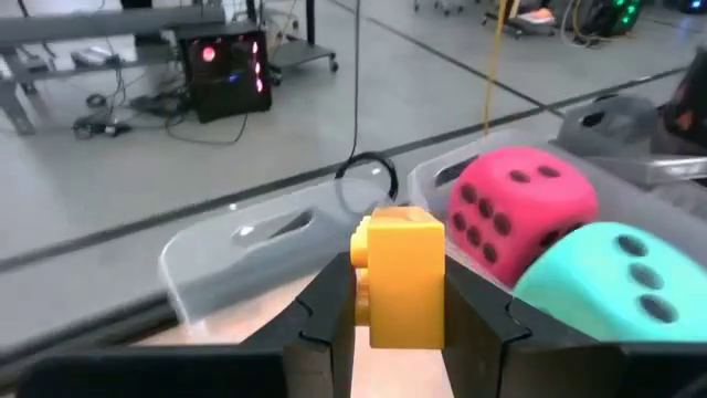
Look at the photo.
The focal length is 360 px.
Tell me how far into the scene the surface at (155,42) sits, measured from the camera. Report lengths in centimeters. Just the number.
213.1

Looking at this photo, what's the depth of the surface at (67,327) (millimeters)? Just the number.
221

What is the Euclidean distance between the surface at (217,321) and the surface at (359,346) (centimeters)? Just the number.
9.9

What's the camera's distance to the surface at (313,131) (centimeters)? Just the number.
209.7

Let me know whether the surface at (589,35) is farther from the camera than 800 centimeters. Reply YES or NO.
NO

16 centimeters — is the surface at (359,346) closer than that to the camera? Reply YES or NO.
NO

